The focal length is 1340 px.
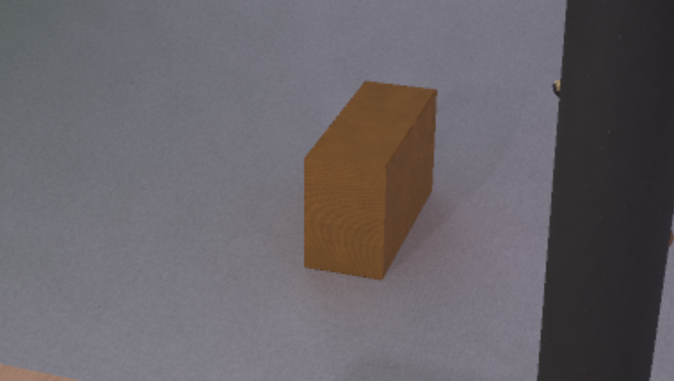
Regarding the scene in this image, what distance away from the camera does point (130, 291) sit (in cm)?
290.5

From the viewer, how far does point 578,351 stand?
35.14 inches

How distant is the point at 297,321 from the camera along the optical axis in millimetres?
2808

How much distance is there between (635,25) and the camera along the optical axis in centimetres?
74.9
